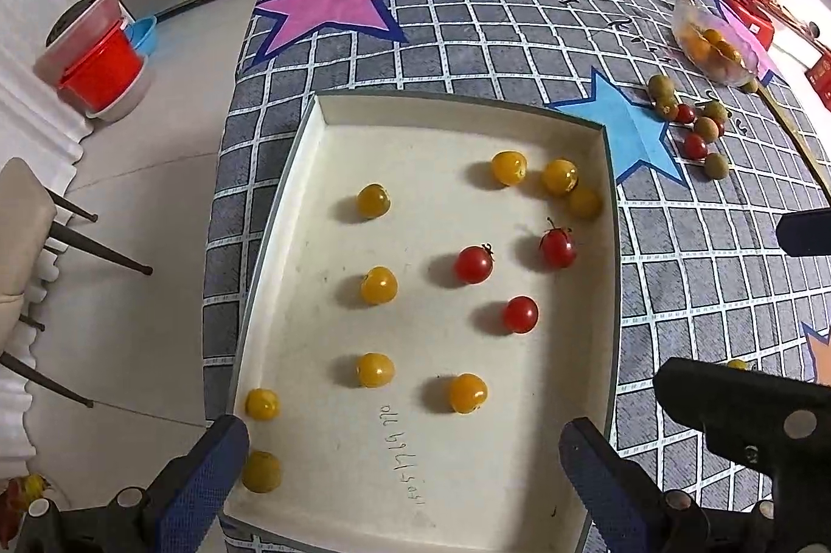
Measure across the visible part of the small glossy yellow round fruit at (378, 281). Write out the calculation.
Actual size ~ 2.2 cm
Edges: (378, 266), (378, 304)
Size in the image = 304 - 266 = 38 px
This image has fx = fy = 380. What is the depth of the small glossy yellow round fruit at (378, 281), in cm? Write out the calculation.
Distance = focal length * actual size / size in the image = 380 * 2.2 / 38 = 22.0 cm
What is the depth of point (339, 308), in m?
0.232
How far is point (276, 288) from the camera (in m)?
0.235
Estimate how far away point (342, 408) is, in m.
0.219
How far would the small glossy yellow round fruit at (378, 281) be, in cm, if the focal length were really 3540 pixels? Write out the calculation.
Distance = focal length * actual size / size in the image = 3540 * 2.2 / 38 = 204.9 cm
